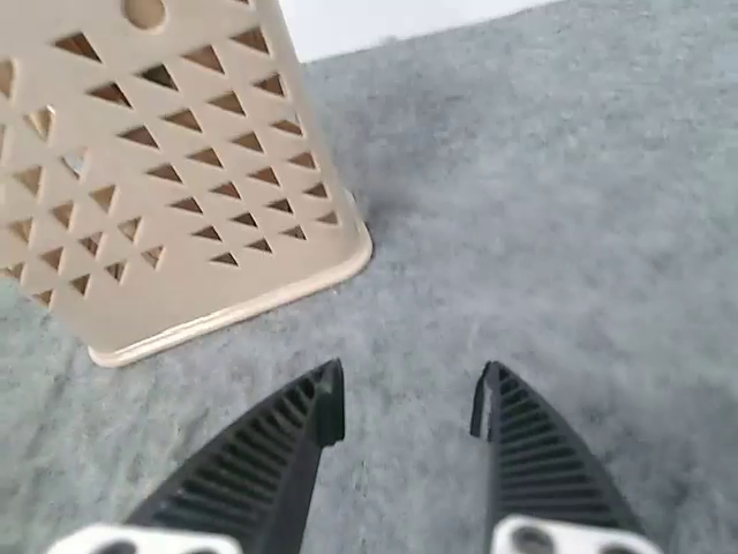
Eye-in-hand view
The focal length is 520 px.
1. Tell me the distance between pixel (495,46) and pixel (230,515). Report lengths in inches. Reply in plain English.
I'd say 13 in.
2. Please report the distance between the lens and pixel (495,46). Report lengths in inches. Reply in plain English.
Pixel (495,46) sits about 14 in away.
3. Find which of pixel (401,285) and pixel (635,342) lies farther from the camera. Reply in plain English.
Pixel (401,285) sits farther back.
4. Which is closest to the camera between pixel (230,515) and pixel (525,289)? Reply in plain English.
That's pixel (230,515).
